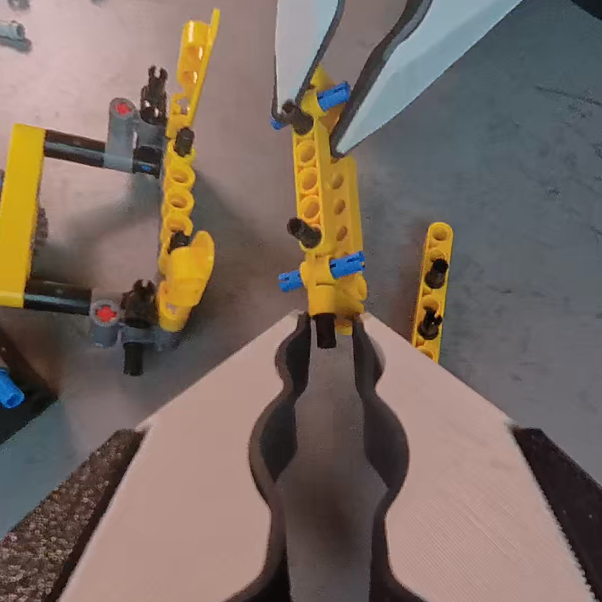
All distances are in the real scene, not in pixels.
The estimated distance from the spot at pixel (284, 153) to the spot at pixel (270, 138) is 0.3 inches.
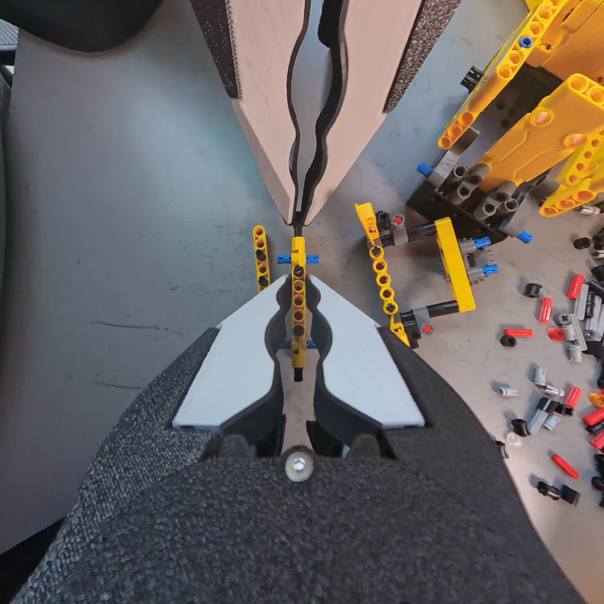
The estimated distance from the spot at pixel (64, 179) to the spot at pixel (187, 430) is 7.9 inches.
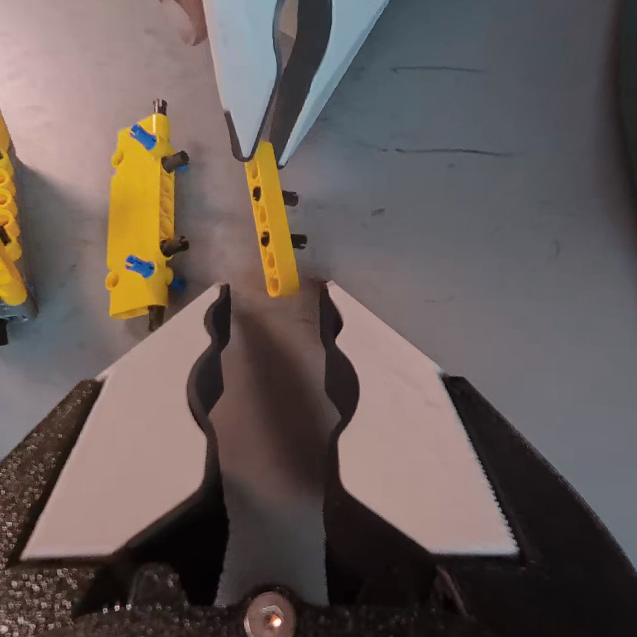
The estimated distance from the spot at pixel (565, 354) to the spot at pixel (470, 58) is 4.8 inches.
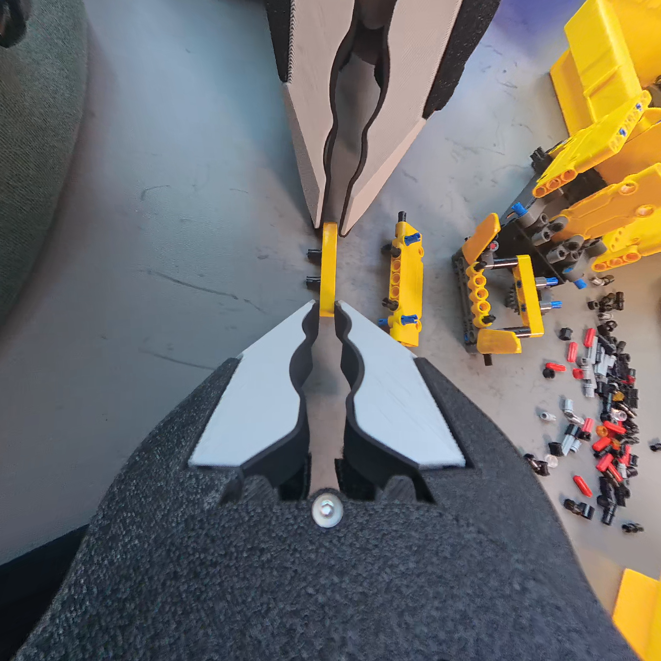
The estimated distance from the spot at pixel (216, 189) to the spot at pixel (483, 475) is 6.6 inches.
